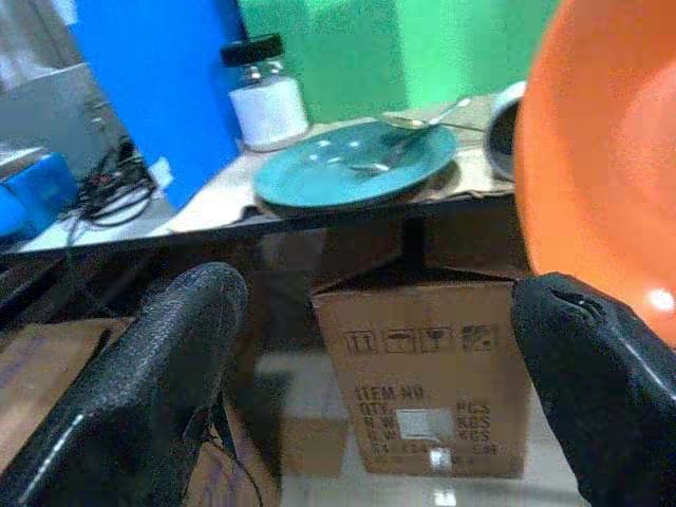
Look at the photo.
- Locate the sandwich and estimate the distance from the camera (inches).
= Not in the image
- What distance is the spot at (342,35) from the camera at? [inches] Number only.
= 25.4
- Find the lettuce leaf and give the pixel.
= No lettuce leaf visible
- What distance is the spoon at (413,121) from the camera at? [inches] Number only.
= 19.5
